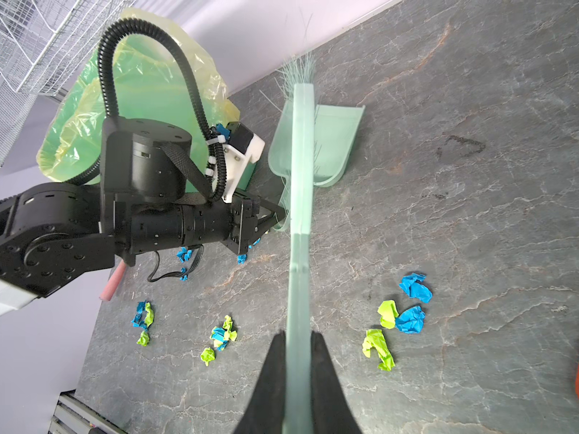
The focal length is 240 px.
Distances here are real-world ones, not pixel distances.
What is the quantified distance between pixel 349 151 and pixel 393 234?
0.445 ft

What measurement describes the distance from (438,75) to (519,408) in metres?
0.36

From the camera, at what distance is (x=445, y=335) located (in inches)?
9.80

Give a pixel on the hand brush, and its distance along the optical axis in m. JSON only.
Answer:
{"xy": [301, 188], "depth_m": 0.104}

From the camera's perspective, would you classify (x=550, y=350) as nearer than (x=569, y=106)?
Yes

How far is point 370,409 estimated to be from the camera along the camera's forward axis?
26.8cm

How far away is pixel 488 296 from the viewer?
23.8cm

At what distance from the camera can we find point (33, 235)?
0.19 m

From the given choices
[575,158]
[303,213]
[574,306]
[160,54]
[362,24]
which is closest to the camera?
[303,213]

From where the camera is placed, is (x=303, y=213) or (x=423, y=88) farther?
(x=423, y=88)

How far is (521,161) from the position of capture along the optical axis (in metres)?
0.25

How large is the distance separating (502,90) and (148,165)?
1.298ft

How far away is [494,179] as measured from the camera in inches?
10.28

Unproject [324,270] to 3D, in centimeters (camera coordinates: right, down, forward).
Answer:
(5.0, 7.0, 34.5)

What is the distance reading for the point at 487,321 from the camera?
23.3cm

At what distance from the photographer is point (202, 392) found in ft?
1.33

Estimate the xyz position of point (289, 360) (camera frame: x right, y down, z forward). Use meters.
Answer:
(0.000, 0.042, 0.077)

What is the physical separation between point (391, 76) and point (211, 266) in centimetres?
44.3
